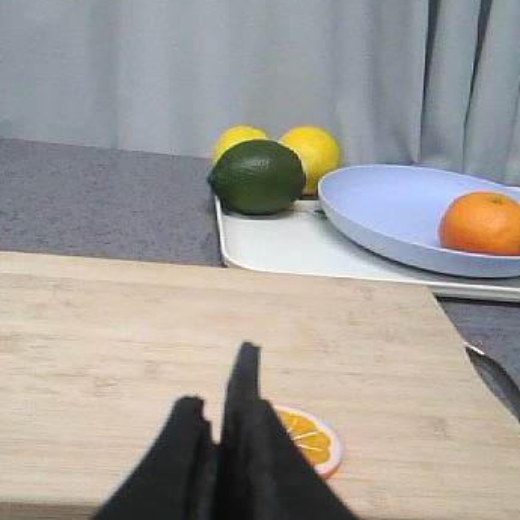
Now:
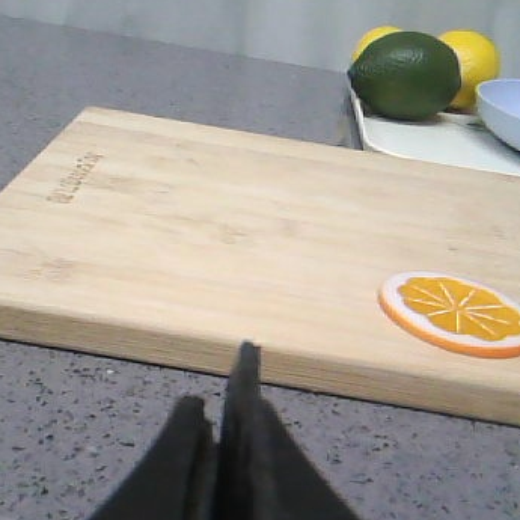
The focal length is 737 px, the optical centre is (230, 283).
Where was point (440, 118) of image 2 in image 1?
[293, 207]
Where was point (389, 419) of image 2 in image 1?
out of view
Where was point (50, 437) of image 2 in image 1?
out of view
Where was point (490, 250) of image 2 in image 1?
[316, 369]
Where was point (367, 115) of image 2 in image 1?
[229, 214]
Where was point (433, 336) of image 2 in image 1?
hidden
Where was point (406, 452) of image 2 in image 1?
out of view
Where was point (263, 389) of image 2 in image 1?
out of view
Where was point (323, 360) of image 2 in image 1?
hidden
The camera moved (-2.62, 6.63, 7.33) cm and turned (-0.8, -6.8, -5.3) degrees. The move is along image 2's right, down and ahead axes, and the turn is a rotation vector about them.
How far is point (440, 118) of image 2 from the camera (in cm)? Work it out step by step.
Match in image 1: (293, 207)
Lens distortion: small
With the camera's turn undone = (293, 207) rotated by (0.8, 6.8, 5.3) degrees = (390, 205)
Parallax in y = 205 - 118 = 87 px
Pixels from centre = 205 - 283 = -78 px
Depth = (focal length · move down - pixels from centre · move ahead) / parallax = (737 · 6.63 - (-78) · 7.33) / 87 = (4886.31 - (-571.74)) / 87 = 5458.05 / 87 = 62.7 cm
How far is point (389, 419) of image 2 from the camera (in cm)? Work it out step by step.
Match in image 1: out of view, so can't triangulate
Depth by eye ≈ 24.8 cm
